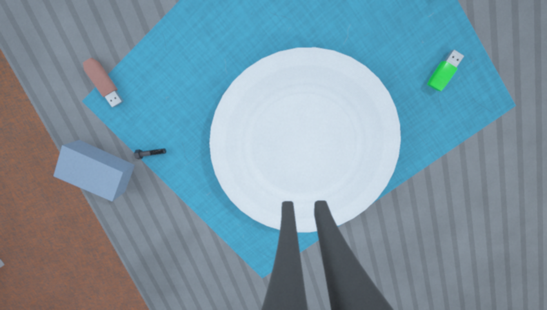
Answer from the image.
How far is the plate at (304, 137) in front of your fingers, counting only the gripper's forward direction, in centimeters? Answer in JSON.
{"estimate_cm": 12.8}
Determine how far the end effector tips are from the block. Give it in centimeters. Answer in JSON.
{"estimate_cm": 22.8}
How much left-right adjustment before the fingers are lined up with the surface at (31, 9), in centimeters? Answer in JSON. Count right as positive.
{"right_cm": -24.2}
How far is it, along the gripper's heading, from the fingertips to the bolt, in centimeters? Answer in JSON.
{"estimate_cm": 12.2}
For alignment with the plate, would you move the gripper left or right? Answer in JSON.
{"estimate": "right"}
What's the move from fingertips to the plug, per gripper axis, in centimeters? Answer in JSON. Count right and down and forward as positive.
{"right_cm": -18.3, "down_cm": -4.0, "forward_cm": 13.9}
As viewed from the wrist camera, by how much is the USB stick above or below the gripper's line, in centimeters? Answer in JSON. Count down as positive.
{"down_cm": -5.0}
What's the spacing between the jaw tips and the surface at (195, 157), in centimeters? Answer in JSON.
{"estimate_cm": 16.8}
